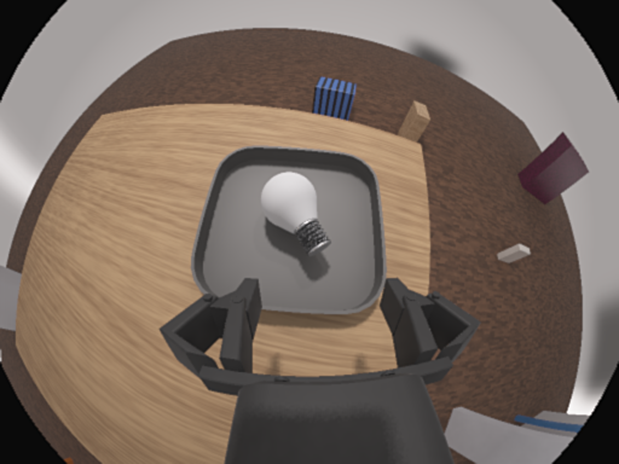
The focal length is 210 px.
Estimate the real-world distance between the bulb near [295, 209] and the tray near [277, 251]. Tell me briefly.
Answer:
Around 5.6 cm, point to point.
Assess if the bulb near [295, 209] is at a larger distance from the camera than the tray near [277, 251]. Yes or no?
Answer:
no
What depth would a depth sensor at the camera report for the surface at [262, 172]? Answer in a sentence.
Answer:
It's 25.0 cm away.
